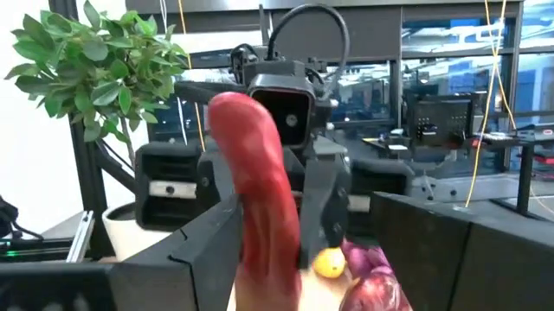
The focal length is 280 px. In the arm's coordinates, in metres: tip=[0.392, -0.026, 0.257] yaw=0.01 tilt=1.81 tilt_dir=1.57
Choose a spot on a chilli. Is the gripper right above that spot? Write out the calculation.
Chilli: pixel (259, 199)
Spot straight below the gripper: (310, 252)
Error right in the image ≈ -0.020 m
Error up in the image ≈ 0.001 m
Image right, in the arm's axes = (cos(yaw), sin(yaw)) = (cos(0.01), sin(0.01)) = (1.000, 0.010)
Image up, in the arm's axes = (-sin(yaw), cos(yaw)) = (-0.010, 1.000)
Move = error right · image right + error up · image up = -0.020 · (1.000, 0.010) + 0.001 · (-0.010, 1.000) = (-0.020, 0.001) m
Target = tip + move = (0.392, -0.026) + (-0.020, 0.001) = (0.372, -0.025) m
Distance to move = √((-0.020)² + 0.001²) = 0.02002 m
Lined up (within 0.02 m)? 0.02002 ≥ 0.02, so no
